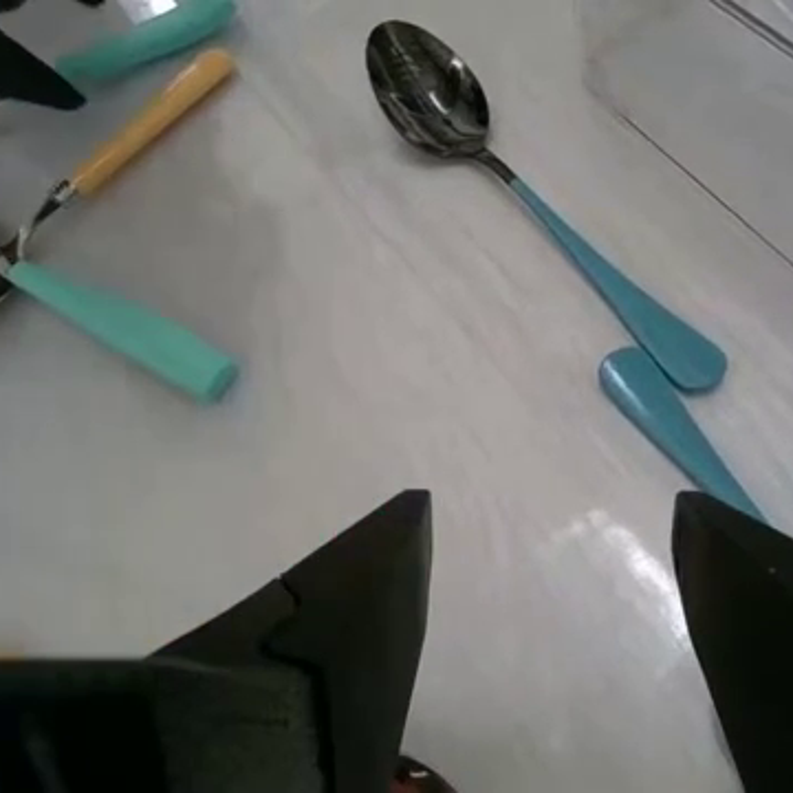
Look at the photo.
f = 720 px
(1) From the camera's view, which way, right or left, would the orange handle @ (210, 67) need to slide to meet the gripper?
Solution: Right
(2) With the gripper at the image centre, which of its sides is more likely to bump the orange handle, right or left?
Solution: Left
